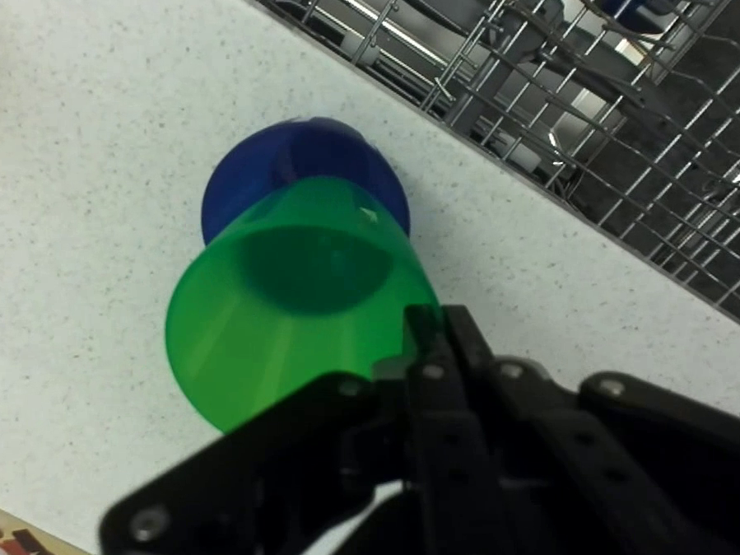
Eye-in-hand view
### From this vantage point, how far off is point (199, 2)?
Close to 10.3 in.

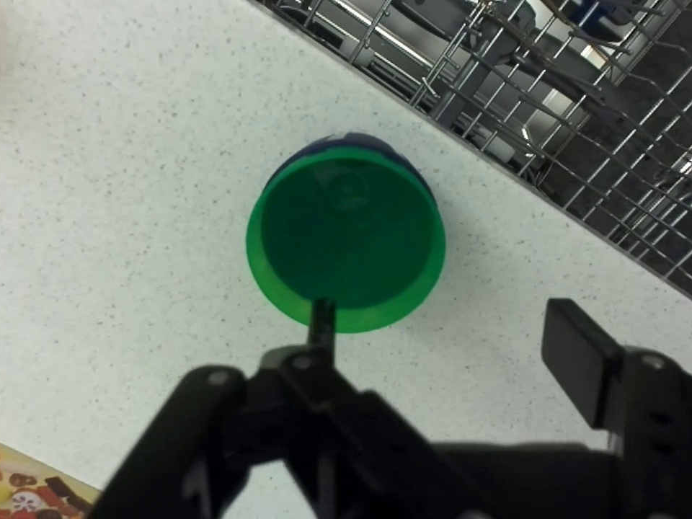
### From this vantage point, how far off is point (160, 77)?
Close to 10.8 in.

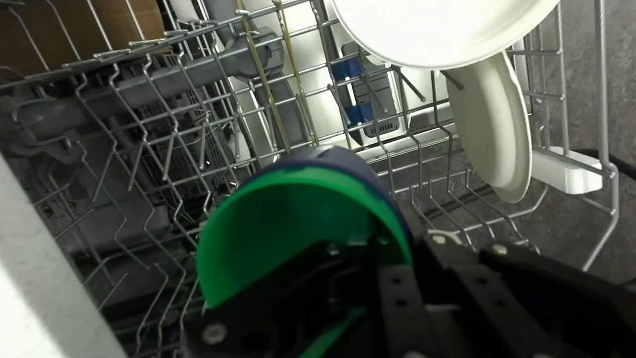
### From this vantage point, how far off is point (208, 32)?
Close to 14.1 in.

